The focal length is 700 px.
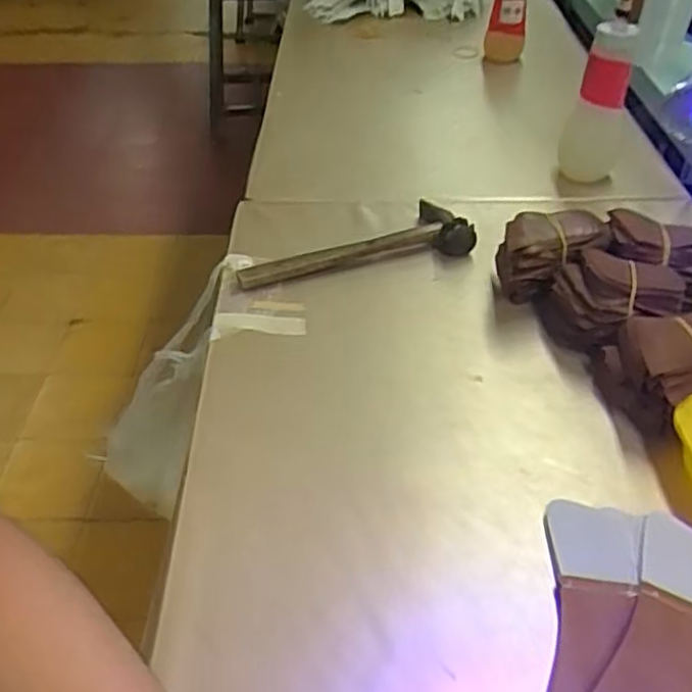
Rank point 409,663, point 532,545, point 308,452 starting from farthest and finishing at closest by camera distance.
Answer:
point 308,452
point 532,545
point 409,663

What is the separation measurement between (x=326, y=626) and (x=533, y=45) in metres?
1.022

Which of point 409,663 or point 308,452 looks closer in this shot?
point 409,663

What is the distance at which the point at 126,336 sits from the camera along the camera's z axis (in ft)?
5.355

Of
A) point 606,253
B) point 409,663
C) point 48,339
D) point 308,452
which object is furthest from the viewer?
point 48,339

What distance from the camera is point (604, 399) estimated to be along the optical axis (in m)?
0.576

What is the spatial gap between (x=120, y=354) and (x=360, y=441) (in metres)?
1.181

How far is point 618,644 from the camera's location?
0.411 metres

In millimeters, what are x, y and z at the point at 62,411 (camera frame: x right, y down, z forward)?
(-615, 143, 1513)

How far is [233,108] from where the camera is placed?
2428 mm

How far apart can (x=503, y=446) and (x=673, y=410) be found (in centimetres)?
12.4

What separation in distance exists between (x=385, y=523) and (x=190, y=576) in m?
0.139

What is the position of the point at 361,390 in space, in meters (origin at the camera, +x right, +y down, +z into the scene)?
(0.013, 0.037, 0.587)

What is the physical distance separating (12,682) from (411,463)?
0.308 meters

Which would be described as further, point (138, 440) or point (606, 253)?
point (138, 440)

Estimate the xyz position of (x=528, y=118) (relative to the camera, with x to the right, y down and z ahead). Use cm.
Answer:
(33.7, -42.1, 129.0)

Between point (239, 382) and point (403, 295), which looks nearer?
point (239, 382)

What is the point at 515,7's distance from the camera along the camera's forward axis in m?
1.105

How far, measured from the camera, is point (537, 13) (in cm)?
111.0

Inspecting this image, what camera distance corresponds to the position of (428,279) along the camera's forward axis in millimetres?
689

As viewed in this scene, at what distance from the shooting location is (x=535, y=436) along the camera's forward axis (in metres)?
0.543

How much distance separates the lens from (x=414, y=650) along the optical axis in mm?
417

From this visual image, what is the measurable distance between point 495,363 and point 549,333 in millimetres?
60
